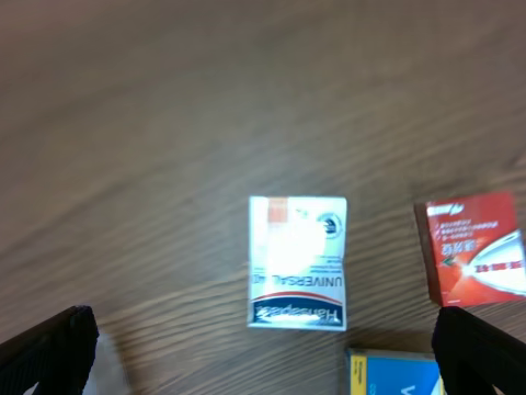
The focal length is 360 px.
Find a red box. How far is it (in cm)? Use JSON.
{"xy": [468, 230], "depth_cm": 28.9}
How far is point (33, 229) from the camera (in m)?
0.353
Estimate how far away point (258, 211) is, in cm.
30.1
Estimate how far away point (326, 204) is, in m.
0.294
